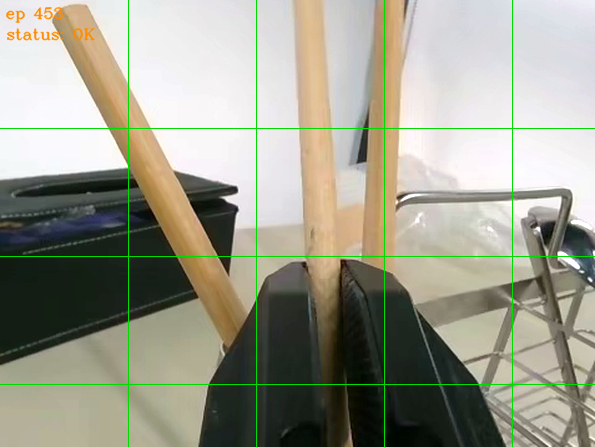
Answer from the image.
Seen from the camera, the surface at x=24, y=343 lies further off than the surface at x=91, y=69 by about 210 millimeters.
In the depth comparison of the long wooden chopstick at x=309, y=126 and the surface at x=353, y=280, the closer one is the surface at x=353, y=280.
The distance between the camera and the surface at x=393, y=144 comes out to 117 millimeters.
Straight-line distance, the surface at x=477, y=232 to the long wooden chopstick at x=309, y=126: 490 millimeters.
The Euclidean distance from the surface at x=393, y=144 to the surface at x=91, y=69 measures 70 millimeters.
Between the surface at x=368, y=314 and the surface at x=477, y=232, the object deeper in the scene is the surface at x=477, y=232.
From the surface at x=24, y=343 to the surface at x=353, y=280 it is 309 millimeters.
